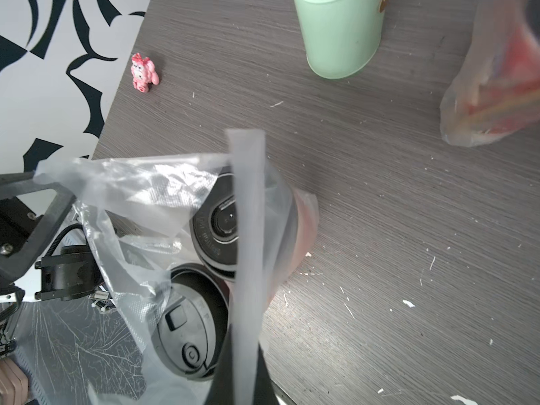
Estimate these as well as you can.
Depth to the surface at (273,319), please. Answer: 36.9 cm
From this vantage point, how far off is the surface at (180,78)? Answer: 47.3 cm
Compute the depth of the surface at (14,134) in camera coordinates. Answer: 45.0 cm
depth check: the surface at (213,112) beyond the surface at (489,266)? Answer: yes
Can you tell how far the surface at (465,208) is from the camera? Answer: 30.8 cm
